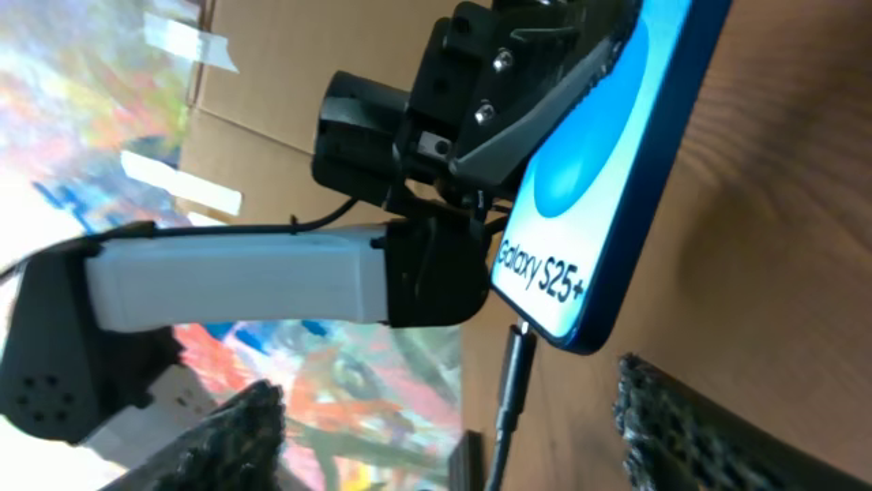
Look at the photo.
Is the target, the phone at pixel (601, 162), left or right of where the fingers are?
The side of the gripper that the phone at pixel (601, 162) is on is the right.
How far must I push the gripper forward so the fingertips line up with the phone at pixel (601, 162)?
To be level with the phone at pixel (601, 162), the gripper must still advance 24 mm.
